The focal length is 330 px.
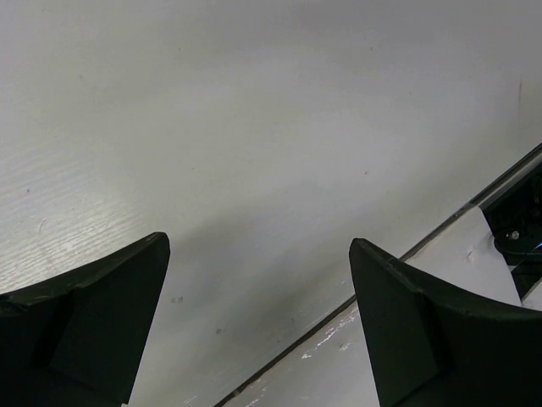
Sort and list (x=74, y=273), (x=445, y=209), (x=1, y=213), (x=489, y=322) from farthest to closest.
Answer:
1. (x=445, y=209)
2. (x=1, y=213)
3. (x=74, y=273)
4. (x=489, y=322)

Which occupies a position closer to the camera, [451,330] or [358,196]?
[451,330]

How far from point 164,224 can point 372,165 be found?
0.20 metres

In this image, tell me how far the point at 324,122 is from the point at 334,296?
6.24 inches

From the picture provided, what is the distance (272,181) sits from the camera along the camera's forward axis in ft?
0.94

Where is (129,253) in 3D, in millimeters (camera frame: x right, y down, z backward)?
(-49, 16, -115)

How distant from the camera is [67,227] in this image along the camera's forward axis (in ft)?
0.74

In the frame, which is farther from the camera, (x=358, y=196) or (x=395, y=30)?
(x=395, y=30)

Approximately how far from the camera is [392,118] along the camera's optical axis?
34.1 cm

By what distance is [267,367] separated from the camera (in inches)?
10.38

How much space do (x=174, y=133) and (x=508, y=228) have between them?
364 mm

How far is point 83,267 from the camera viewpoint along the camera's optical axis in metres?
0.10

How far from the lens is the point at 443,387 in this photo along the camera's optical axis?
0.07 metres

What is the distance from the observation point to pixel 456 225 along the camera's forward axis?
348 mm

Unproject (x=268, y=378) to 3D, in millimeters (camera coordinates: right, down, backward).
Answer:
(-2, 135, -260)

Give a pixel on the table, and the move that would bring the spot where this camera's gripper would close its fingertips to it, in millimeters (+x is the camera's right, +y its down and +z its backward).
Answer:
(258,246), offset (-4, 16, -124)

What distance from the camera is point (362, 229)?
0.31m

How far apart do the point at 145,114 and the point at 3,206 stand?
11.3 centimetres
